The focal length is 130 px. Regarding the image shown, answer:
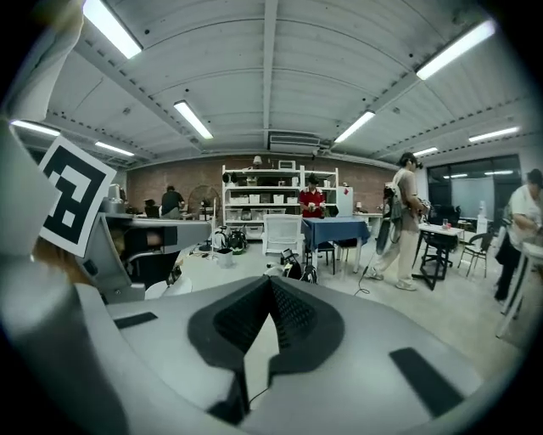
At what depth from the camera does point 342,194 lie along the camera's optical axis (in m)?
3.124

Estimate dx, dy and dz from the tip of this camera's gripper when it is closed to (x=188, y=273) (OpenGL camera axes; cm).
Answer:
(-127.9, -82.5, -157.4)

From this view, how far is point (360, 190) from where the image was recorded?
3.674 m

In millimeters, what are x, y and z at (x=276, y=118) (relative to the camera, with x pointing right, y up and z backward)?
(83, 2041, -2305)

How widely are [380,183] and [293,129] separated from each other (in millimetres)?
3605

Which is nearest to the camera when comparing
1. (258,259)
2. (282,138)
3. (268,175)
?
(258,259)

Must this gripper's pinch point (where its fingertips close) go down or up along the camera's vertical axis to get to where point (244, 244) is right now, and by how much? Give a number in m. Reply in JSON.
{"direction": "down", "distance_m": 0.549}

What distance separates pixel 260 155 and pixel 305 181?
1496 millimetres

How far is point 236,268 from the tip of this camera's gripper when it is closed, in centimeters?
204.7

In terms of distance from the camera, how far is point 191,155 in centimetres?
333.6

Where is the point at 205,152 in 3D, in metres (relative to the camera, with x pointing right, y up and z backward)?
(-1.993, 1.911, -3.371)

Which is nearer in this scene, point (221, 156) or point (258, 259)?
point (258, 259)

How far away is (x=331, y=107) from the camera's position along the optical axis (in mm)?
1826

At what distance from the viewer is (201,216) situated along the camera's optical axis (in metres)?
3.116

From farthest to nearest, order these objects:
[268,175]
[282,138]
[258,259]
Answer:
[268,175] → [282,138] → [258,259]

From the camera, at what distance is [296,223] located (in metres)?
1.499

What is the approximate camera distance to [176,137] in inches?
101.62

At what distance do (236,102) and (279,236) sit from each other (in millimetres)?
2393

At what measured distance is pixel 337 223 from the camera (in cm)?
150.5

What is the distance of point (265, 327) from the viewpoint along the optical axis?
3.127ft

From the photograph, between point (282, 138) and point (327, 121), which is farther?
point (282, 138)

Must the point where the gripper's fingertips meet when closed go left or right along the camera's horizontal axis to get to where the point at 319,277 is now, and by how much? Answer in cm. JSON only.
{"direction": "right", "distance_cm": 65.7}

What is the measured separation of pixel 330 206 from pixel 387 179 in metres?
2.949

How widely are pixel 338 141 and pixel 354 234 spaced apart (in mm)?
2165

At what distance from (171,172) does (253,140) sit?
110.37 inches

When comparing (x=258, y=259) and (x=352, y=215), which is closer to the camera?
(x=258, y=259)

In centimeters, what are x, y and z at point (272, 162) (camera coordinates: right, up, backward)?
(1.5, 138.6, -318.0)
